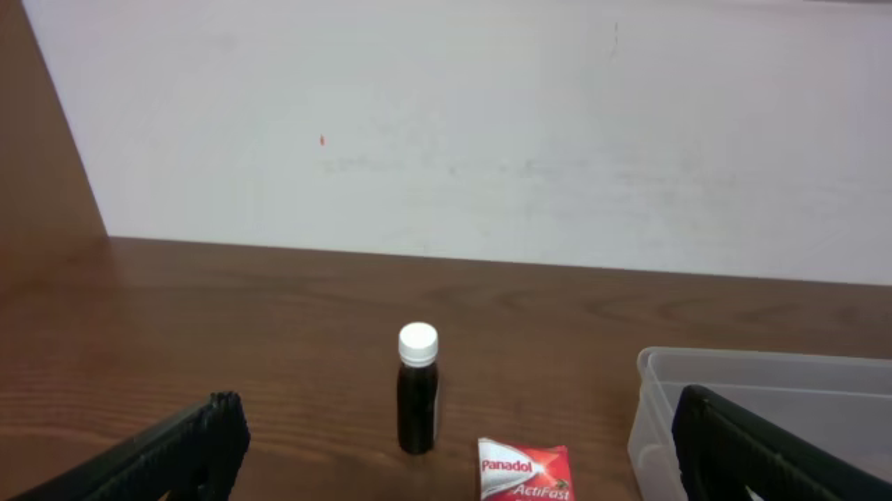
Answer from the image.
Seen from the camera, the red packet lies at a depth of 0.33 m.
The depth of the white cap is 0.34 m.
